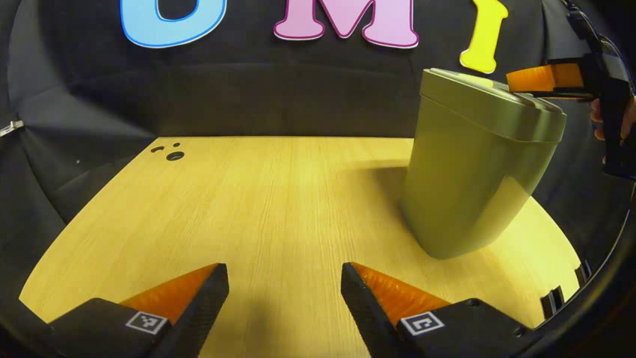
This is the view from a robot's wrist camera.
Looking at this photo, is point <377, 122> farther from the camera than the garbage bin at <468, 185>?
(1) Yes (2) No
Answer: 1
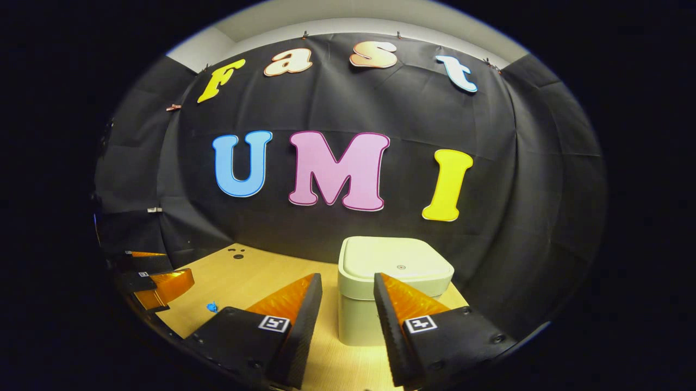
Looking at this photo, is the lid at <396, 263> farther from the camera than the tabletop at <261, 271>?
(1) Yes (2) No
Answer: 2
